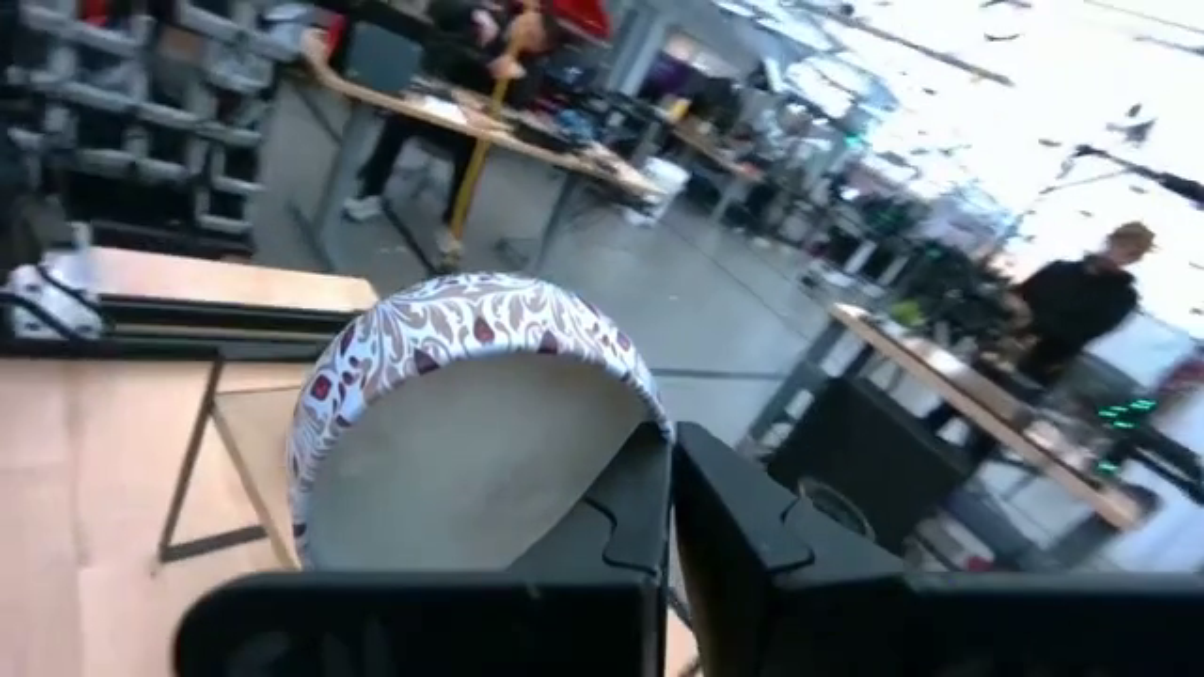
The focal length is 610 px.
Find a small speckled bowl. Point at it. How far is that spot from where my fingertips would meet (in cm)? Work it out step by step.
Where the fingertips would meet: at (664, 443), depth ≈ 10.9 cm
Small speckled bowl: at (478, 393), depth ≈ 9.9 cm
Forward = object depth - fingertip depth = 9.9 - 10.9 = -1.0 cm
Right of the fingertips ≈ -3.1 cm
Down from the fingertips ≈ -1.0 cm
Distance = √(forward² + right² + down²) = √((-1.0)² + (-3.1)² + (-1.0)²) = 3.4 cm
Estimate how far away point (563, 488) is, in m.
0.114
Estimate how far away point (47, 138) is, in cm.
163.1
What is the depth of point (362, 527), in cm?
10.0
